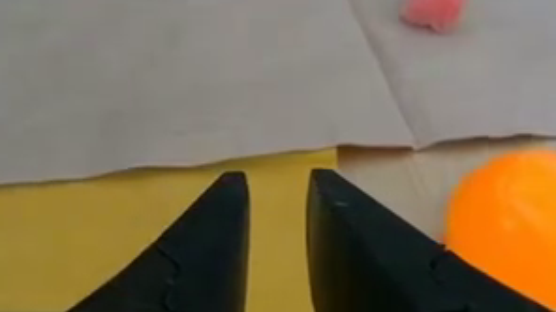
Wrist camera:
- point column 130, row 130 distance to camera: 24 centimetres
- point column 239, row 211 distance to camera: 9 centimetres
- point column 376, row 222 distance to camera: 8 centimetres
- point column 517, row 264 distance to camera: 19 centimetres
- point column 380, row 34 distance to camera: 30 centimetres
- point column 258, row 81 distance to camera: 27 centimetres
